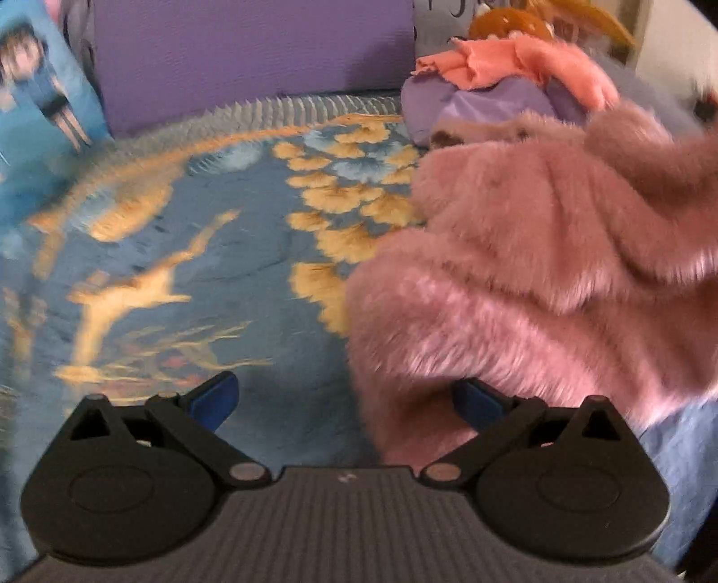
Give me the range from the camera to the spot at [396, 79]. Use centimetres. about 41.8 centimetres
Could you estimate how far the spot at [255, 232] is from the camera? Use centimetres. about 22.1 centimetres
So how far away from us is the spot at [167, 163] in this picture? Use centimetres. about 28.3 centimetres
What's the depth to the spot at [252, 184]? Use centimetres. about 25.6 centimetres
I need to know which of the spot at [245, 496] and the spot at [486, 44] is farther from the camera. the spot at [486, 44]
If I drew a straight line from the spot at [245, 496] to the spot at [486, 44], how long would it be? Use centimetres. about 49.6 centimetres
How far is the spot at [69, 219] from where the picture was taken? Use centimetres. about 24.0 centimetres
